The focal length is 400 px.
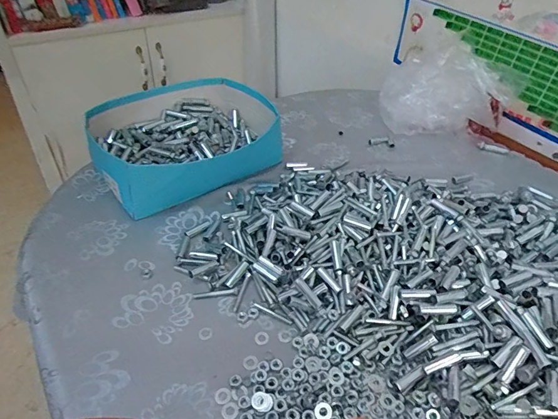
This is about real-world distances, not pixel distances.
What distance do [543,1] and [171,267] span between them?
76.5 cm

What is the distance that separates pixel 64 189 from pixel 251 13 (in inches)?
39.85

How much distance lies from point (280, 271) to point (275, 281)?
0.049ft

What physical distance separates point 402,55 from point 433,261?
0.656m

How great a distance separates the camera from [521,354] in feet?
1.273

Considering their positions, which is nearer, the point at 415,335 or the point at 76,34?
the point at 415,335

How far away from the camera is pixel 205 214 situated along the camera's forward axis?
60.4 cm

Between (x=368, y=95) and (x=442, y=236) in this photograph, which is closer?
(x=442, y=236)

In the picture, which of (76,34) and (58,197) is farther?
(76,34)

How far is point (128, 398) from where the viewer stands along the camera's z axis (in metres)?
0.396

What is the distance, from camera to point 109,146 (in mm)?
636

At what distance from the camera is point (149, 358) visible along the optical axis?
16.85 inches

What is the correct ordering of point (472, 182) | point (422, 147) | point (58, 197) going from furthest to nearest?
point (422, 147) → point (472, 182) → point (58, 197)

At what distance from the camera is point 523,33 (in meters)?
0.733

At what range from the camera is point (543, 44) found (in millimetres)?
713

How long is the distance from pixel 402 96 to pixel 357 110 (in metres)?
0.130

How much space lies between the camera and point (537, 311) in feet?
1.379

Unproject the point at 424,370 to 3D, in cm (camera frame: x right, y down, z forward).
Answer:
(15.1, 16.7, 41.2)

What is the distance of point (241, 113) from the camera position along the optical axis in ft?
2.624

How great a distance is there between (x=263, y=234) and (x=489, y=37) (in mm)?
626

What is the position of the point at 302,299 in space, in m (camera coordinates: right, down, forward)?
(0.028, 0.109, 0.479)

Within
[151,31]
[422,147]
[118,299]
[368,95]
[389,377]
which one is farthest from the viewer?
[151,31]

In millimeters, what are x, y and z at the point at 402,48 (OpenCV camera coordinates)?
(299, -389, 959)
